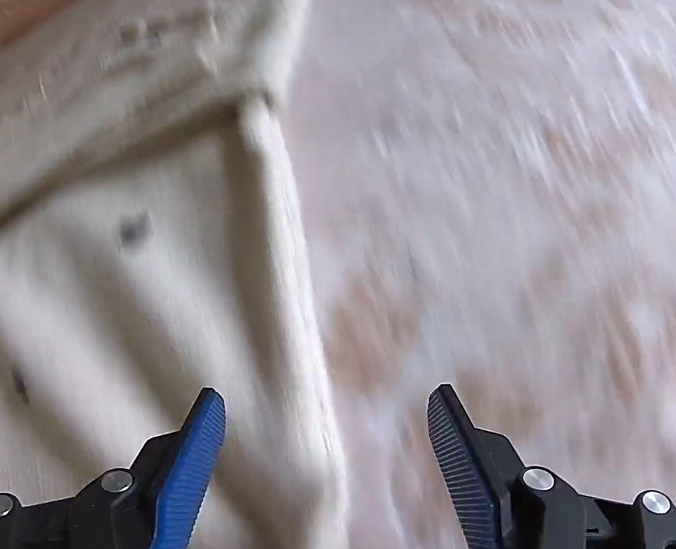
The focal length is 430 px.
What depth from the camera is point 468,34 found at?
257 millimetres

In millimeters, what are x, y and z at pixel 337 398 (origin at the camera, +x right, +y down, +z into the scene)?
(0, 50, 167)

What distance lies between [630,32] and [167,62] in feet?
1.278

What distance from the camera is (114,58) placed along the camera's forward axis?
0.403 m

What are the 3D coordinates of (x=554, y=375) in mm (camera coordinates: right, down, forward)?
(83, 38, 146)

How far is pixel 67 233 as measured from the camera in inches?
9.96

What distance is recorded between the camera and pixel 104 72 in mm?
385

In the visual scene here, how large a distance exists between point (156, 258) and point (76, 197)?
120 mm

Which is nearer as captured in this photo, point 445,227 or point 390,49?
point 445,227

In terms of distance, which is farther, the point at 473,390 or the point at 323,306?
the point at 323,306

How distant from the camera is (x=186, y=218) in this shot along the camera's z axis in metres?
0.227

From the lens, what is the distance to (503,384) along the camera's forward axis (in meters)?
0.151

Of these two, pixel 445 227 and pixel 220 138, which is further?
pixel 220 138

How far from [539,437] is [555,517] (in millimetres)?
86

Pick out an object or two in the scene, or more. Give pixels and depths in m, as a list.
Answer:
- pale pink patterned cover (599, 138): 0.189 m

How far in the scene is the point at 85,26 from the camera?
55.1 centimetres

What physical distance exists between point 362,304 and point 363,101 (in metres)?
0.133

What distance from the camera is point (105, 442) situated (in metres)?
0.174
